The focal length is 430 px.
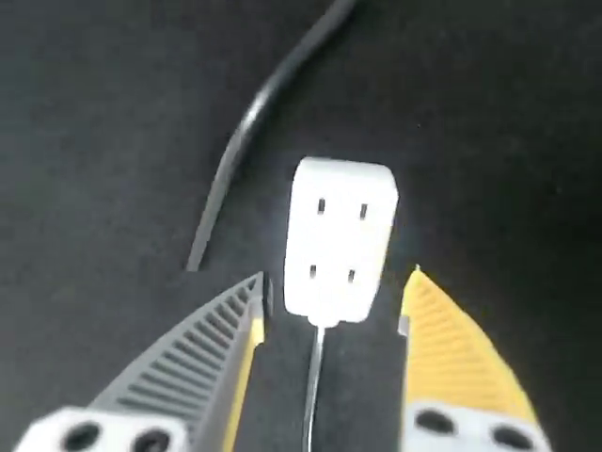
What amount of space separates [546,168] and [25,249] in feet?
0.628

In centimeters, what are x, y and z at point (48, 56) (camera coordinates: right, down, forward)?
(-8.0, -5.4, 14.1)

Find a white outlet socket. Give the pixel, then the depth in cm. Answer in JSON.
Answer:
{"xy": [339, 235], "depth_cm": 11.9}

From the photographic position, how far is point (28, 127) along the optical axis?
150 mm

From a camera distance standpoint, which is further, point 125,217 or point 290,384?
point 290,384

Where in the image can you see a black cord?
[245,131]

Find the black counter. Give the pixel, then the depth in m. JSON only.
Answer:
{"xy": [489, 113], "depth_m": 0.138}

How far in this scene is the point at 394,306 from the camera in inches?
6.47

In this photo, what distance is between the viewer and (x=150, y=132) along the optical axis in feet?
0.484

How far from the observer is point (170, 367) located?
0.296 feet

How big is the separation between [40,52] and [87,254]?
2.87 inches

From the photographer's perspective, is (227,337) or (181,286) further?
(181,286)

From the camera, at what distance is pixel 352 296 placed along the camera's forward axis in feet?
0.436

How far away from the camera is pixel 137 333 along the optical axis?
0.581ft

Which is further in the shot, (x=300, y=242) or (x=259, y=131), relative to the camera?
(x=259, y=131)

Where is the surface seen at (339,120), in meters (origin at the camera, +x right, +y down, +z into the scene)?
(0.016, -0.033, 0.142)

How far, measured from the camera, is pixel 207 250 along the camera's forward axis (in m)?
0.162

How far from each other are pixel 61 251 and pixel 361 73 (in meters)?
0.129

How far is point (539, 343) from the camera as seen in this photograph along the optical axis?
16.5 centimetres

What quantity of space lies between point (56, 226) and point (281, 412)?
4.69 inches
